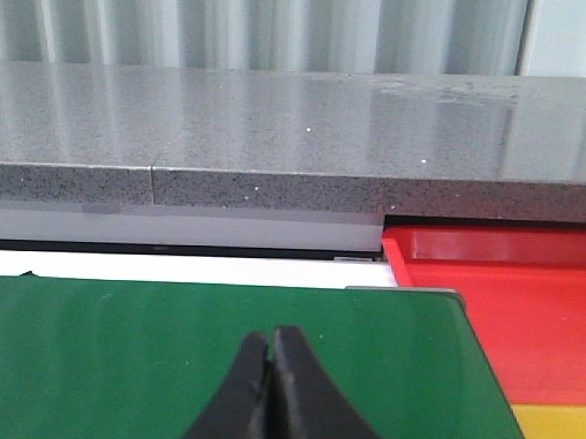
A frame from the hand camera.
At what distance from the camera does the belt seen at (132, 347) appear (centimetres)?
Close to 31.8 centimetres.
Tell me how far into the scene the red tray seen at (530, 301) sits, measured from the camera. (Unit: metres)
Depth: 0.510 metres.
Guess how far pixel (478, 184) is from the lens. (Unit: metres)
0.523 metres or so.
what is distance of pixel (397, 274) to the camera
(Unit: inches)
Close to 19.1 inches.
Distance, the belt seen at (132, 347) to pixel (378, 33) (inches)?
Best guess: 30.8 inches.
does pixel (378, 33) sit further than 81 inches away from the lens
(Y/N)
N.
